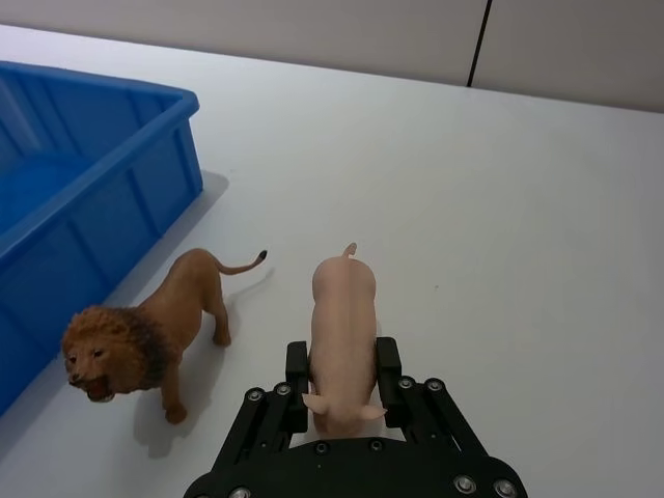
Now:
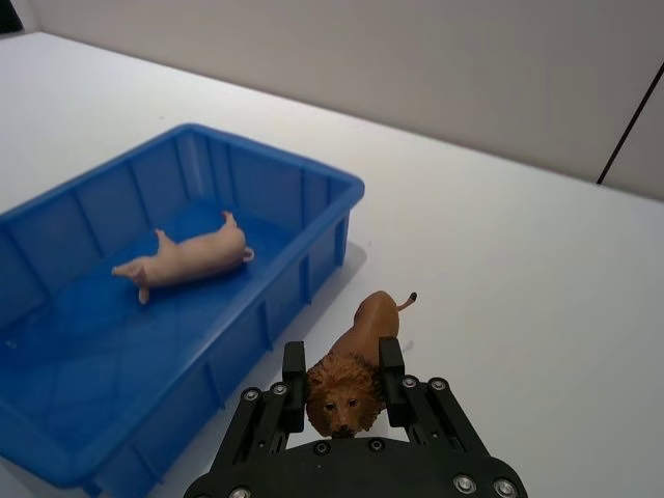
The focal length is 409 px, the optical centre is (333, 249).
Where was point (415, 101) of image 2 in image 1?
[280, 27]
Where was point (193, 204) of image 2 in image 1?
[28, 161]
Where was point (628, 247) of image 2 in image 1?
[493, 136]
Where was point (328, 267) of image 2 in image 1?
[180, 197]
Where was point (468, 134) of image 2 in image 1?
[340, 56]
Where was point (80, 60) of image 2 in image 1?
out of view
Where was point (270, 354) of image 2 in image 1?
[117, 293]
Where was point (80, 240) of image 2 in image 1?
out of view
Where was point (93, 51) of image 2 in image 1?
out of view
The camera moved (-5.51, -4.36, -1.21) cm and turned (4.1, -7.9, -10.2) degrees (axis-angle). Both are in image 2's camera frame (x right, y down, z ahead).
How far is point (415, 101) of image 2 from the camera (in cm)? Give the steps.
Match in image 1: (280, 27)
Lens distortion: small
Corrected for the turn = (280, 27) rotated by (-4.1, 7.9, 10.2) degrees = (373, 63)
Parallax in x = 373 − 415 = -42 px
Pixels from centre = 373 − 333 = 40 px
Depth = (focal length × move right − pixels from centre × move ahead) / parallax = (409 × (-5.51) − 40 × (-1.21)) / (-42) = (-2253.59 − (-48.4)) / (-42) = -2205.19 / (-42) = 52.5 cm
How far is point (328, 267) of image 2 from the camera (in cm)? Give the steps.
Match in image 1: (180, 197)
Lens distortion: small
Corrected for the turn = (180, 197) rotated by (-4.1, 7.9, 10.2) degrees = (251, 208)
Parallax in x = 251 − 328 = -77 px
Pixels from centre = 251 − 333 = -82 px
Depth = (focal length × move right − pixels from centre × move ahead) / parallax = (409 × (-5.51) − (-82) × (-1.21)) / (-77) = (-2253.59 − 99.22) / (-77) = -2352.81 / (-77) = 30.6 cm
